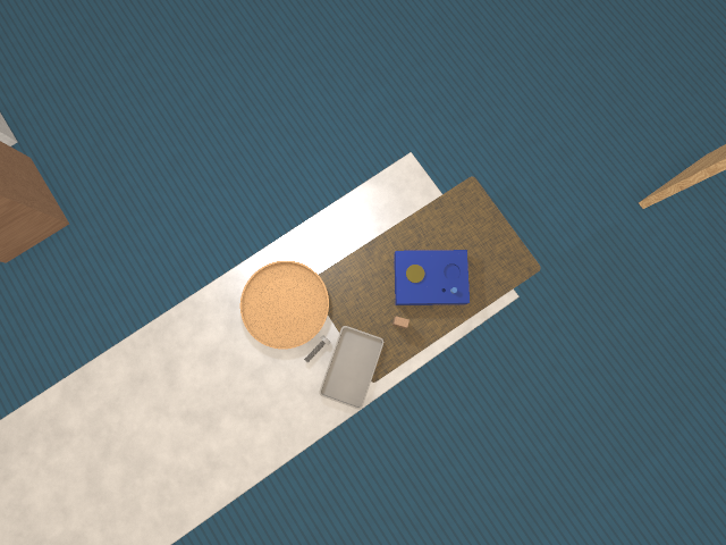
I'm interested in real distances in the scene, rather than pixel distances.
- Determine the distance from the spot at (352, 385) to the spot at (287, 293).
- approximately 0.306 metres
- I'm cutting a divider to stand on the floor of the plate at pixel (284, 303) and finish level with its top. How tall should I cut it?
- approximately 0.028 metres
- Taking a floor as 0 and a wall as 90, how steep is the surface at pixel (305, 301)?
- approximately 0 deg
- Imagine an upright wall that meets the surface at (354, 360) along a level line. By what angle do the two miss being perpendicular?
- approximately 0 deg
